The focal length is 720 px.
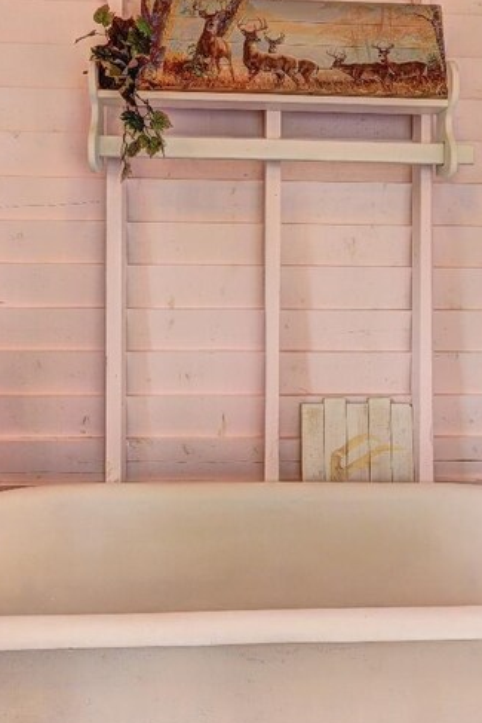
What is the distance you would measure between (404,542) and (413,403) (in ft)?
1.37

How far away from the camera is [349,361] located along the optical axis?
6.76 feet

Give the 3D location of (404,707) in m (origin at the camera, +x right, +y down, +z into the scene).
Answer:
(0.26, 0.55, 1.18)

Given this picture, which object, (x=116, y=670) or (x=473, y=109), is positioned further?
(x=473, y=109)

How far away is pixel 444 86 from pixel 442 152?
166mm

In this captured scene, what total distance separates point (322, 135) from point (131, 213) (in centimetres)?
58

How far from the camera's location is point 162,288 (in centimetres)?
203

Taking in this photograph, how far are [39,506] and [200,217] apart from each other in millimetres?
870

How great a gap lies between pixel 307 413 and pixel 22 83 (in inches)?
47.3

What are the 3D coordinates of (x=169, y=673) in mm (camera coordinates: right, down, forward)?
(-108, 476, 1151)

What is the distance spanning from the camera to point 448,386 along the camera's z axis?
2080 millimetres

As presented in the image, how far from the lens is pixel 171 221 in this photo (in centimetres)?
202

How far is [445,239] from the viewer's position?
205cm

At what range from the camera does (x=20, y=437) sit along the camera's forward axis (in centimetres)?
204

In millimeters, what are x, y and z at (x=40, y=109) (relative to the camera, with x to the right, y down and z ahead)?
(-553, -701, 1987)

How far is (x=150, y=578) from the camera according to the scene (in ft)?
5.84

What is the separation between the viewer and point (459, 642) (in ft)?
3.74

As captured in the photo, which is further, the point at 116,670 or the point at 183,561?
the point at 183,561

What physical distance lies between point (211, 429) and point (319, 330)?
42 centimetres

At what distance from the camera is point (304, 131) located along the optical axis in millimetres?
1999
